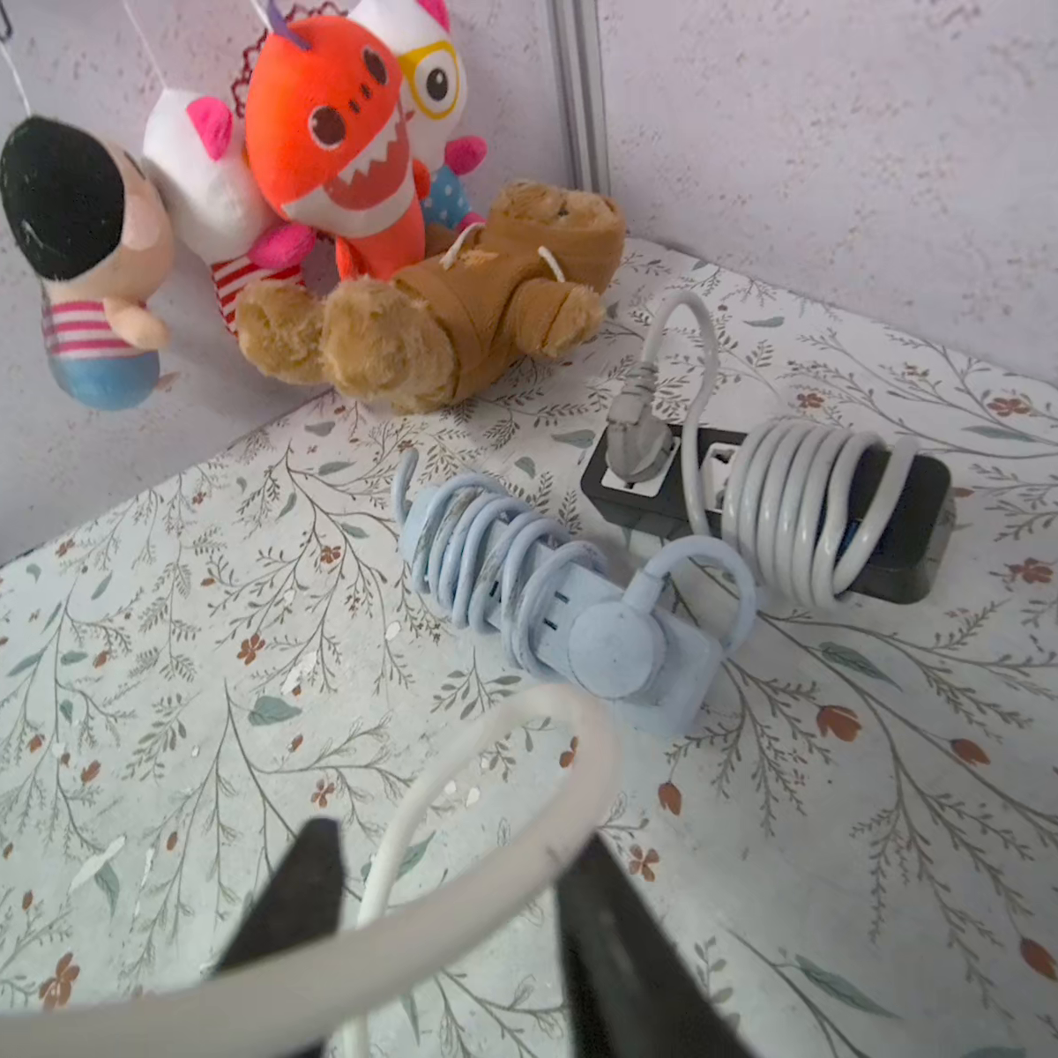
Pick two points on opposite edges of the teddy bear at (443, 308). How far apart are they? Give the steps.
Physical size ≈ 28.4 cm
Edge pixels: (271, 376), (625, 238)
Apparent size = √((625 − 271)² + (376 − 238)²) = 380 px
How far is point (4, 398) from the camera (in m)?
0.523
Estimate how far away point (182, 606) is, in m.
0.411
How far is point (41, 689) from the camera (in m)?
0.397
